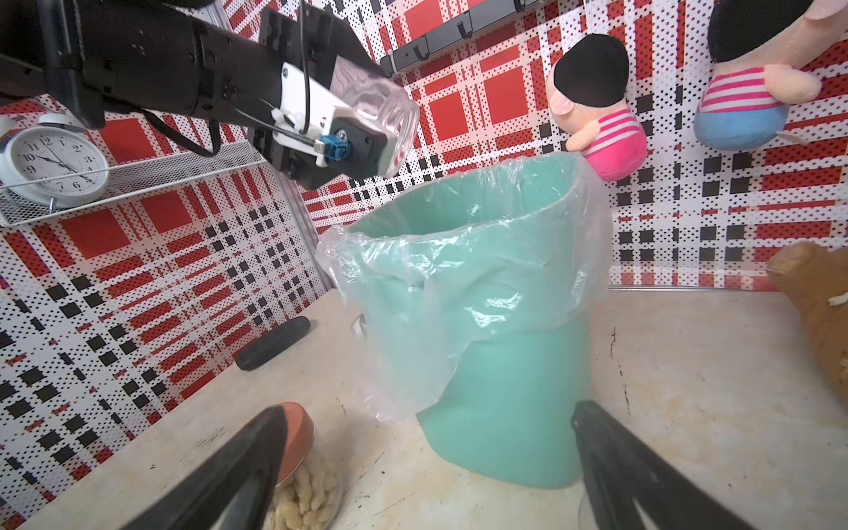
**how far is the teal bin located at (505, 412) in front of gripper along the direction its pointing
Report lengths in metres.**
0.105

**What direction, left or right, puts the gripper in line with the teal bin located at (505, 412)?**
right

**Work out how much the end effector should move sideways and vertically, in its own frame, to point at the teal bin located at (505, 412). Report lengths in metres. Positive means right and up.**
0.064, -0.126

